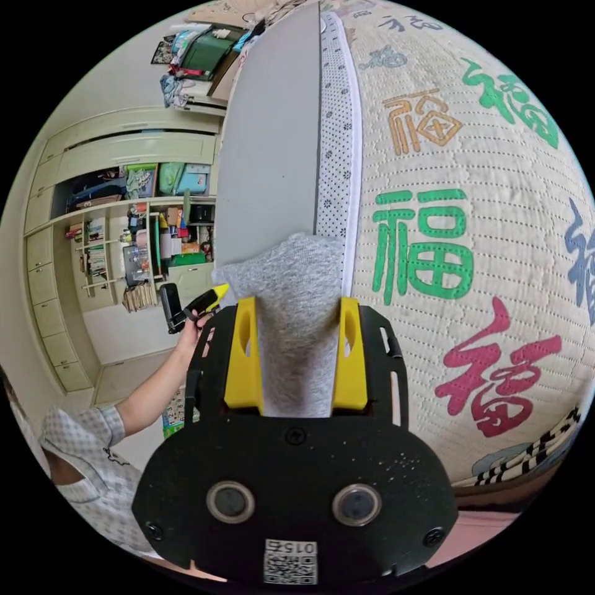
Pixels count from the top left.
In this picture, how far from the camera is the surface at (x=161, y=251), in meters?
2.21
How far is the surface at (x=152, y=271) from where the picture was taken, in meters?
2.01
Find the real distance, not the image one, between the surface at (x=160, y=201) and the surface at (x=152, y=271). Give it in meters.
1.03
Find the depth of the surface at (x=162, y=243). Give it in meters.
2.19
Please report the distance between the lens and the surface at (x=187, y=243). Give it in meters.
2.45
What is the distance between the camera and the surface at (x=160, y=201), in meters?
1.77
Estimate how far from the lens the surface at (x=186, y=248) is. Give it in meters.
2.46
